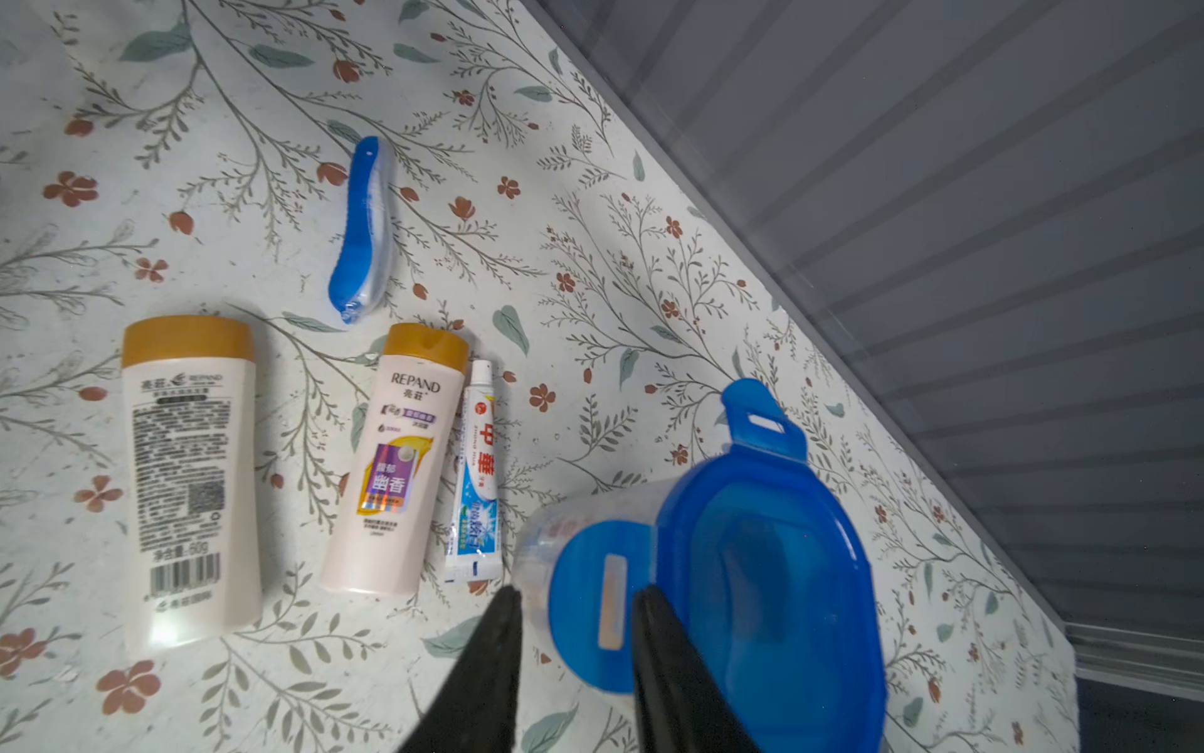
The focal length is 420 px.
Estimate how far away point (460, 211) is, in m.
0.276
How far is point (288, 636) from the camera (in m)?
0.179
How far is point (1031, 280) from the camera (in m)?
0.320
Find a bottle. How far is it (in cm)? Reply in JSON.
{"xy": [386, 508], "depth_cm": 18.6}
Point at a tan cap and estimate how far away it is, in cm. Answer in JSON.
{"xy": [160, 338], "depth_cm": 16.9}
